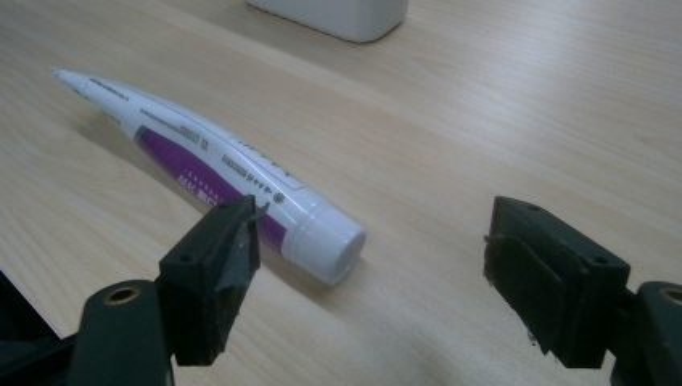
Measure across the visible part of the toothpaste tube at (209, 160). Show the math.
True size ~ 3.5 cm
Endpoints: (189, 190), (229, 132)
Size in pixels = sqrt((229 - 189)**2 + (190 - 132)**2) = 70 px
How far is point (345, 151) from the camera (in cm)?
19.9
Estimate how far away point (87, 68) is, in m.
0.256
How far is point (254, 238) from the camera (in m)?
0.096
